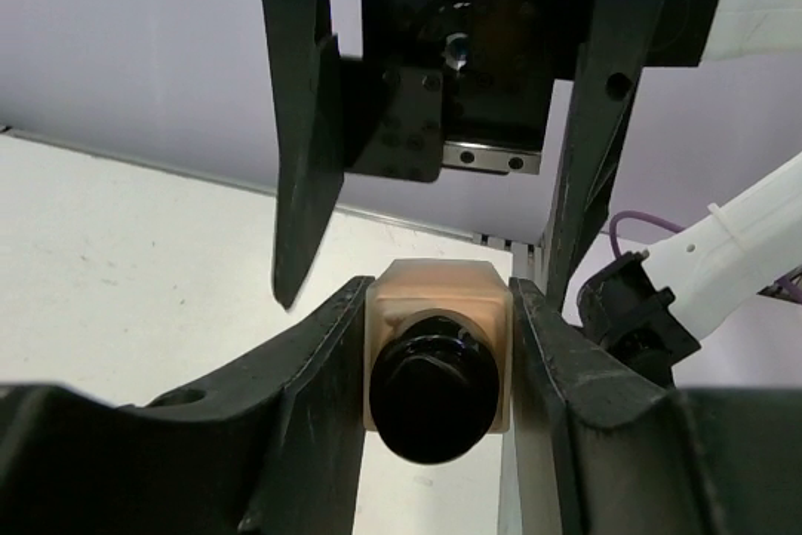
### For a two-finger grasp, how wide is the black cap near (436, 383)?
approximately 2.7 cm

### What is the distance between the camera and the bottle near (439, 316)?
approximately 12.1 cm

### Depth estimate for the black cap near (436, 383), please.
approximately 11.0 cm

